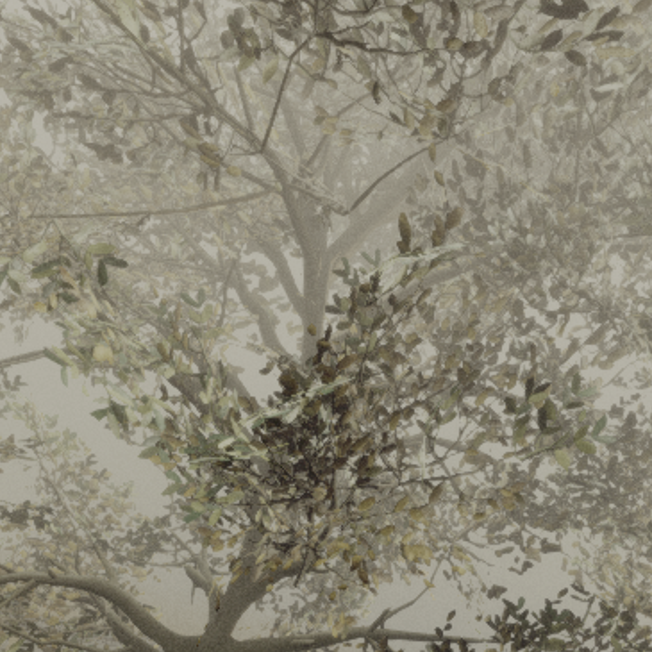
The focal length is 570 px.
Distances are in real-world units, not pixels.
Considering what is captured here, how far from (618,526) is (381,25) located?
729 cm

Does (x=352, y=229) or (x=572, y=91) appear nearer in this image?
(x=572, y=91)

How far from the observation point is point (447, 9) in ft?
14.2

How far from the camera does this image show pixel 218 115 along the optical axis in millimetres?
6111

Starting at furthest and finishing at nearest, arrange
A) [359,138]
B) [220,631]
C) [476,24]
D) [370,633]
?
[359,138] → [220,631] → [370,633] → [476,24]

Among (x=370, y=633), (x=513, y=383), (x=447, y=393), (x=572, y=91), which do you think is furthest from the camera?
(x=447, y=393)

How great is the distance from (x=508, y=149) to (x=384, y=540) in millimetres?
7001

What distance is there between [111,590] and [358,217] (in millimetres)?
6787

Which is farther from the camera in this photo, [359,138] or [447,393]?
[359,138]

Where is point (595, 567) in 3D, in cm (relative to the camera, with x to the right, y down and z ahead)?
(395, 351, 749)

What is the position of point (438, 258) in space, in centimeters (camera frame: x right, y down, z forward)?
(83, -45, 417)

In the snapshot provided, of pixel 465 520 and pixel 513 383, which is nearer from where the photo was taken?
pixel 513 383

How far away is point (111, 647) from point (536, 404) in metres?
21.3

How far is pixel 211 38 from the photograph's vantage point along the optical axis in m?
11.2

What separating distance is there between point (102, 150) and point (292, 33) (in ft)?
12.6

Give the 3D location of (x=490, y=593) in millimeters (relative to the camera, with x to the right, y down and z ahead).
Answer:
(2381, 3867, 7501)

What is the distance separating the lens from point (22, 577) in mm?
7392

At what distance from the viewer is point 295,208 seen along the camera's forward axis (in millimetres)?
7649

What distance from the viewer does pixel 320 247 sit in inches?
380

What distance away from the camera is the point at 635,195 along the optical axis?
666 cm

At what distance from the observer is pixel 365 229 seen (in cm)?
969
